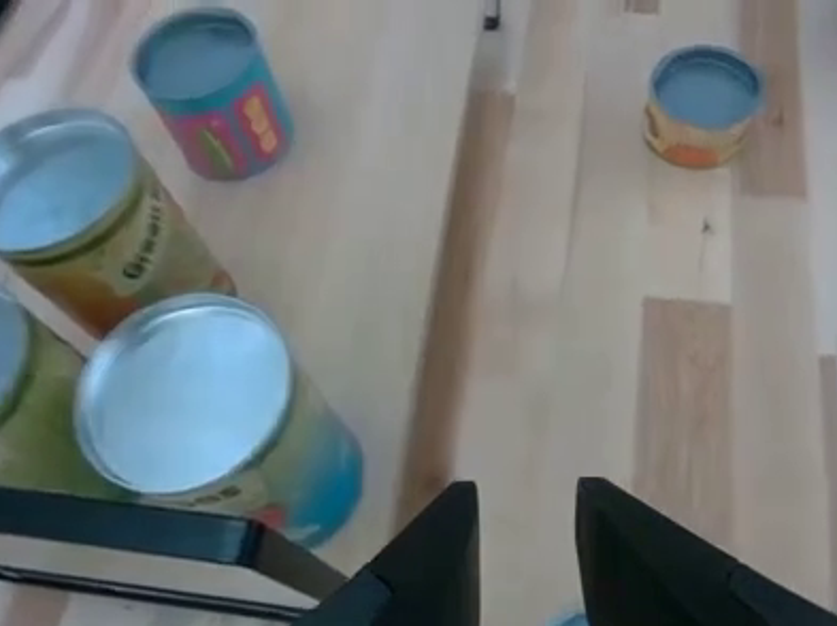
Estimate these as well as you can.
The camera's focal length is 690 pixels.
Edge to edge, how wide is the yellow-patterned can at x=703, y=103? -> 5.8 cm
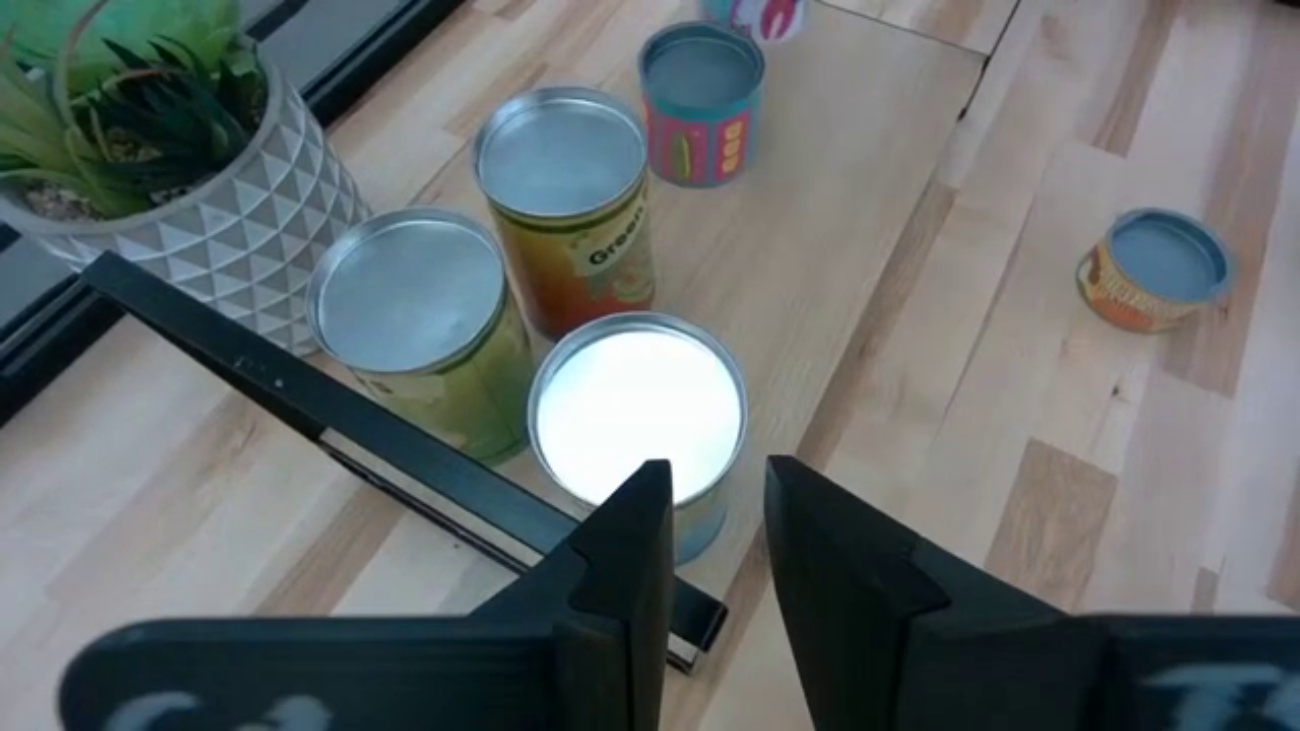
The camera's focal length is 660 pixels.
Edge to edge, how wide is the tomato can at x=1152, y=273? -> 7.3 cm
